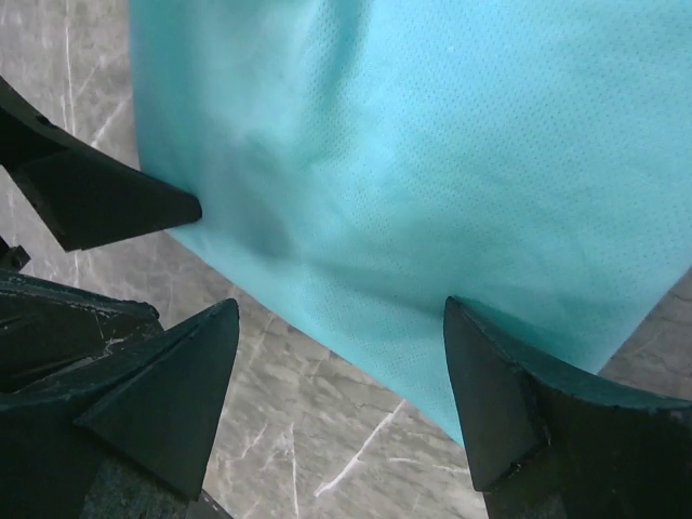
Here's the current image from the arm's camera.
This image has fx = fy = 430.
Looking at this photo, what's the depth of the point at <37, 252> in m?
Close to 0.424 m.
the point at <406, 27> further than 0.07 m from cam
(Y/N)
Y
Which is the more distant of the point at <257, 267> and the point at <415, 209>?
The farther one is the point at <257, 267>.
Distance from the point at <171, 470> to the point at <461, 41> in m?
About 0.128 m.
Kindly provide the distance between the point at <257, 267> and the point at <406, 27>. Measure in m.
Around 0.123 m.
Does the gap between the lens and the point at <461, 41> exceed 0.14 m? (Y/N)
N
Estimate how far from the lens the point at <171, 470> is. Measure in m.
It's about 0.095 m away.
